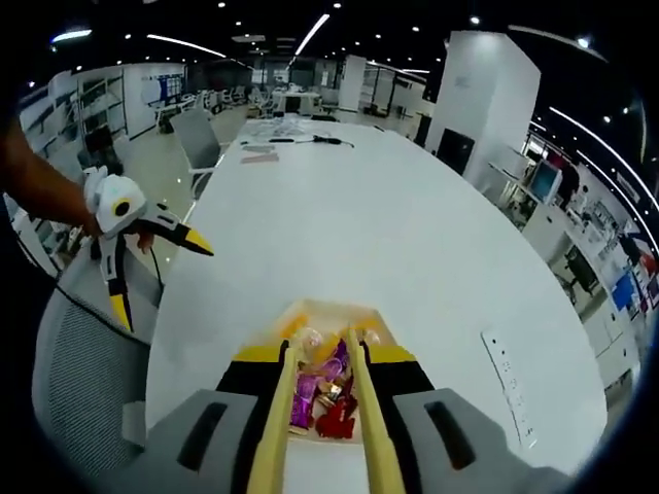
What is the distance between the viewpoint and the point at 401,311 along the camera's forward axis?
13.97 inches

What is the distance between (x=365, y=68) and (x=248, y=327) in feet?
22.253

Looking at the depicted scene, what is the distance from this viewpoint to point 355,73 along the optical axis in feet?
15.126

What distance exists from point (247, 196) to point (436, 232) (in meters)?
0.529

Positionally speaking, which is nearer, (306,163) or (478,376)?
(478,376)

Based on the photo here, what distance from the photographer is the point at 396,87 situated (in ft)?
15.595

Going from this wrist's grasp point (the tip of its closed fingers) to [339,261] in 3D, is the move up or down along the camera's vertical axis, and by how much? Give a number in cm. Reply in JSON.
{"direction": "up", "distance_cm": 2.8}

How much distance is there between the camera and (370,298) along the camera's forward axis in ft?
1.211

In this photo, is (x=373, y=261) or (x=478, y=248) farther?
(x=478, y=248)

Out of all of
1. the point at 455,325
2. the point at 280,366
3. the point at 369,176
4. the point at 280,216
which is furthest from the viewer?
the point at 369,176

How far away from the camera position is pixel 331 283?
38.4cm

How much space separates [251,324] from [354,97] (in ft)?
21.437

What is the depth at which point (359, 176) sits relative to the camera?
0.737m

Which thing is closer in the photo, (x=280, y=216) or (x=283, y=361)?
(x=283, y=361)

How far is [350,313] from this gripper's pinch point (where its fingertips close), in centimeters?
19.5

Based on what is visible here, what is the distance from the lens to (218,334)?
28.1 cm

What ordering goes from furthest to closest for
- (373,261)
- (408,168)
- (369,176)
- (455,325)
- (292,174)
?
(408,168) > (369,176) > (292,174) > (373,261) > (455,325)

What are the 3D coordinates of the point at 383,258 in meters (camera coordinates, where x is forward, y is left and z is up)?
(0.446, -0.119, -0.023)

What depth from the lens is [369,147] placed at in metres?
1.045

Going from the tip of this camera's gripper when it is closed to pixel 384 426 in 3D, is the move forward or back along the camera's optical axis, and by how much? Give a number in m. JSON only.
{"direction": "back", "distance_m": 0.081}

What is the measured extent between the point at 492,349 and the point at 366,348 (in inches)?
15.47

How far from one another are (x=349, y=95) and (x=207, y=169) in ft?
18.587

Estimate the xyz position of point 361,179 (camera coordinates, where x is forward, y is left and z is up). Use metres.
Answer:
(0.722, -0.122, 0.237)

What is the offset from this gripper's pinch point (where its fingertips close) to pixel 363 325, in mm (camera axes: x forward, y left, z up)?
(185, -45, -63)

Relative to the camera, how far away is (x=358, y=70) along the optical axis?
4554 mm

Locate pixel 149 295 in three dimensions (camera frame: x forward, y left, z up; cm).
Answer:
(29.0, 32.0, -8.7)

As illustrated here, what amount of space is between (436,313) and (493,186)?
9.926 feet
